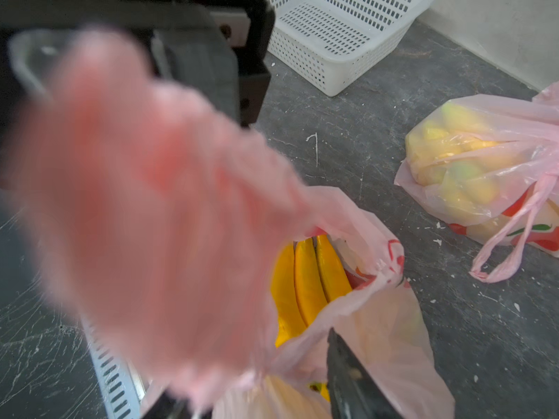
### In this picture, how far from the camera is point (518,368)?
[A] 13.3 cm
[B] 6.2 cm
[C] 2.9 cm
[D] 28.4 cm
D

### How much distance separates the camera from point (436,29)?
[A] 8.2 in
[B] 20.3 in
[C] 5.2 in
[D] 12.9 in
B

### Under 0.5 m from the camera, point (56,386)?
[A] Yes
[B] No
A

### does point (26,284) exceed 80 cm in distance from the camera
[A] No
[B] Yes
A

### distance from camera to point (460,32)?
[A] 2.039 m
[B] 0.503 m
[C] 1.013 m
B

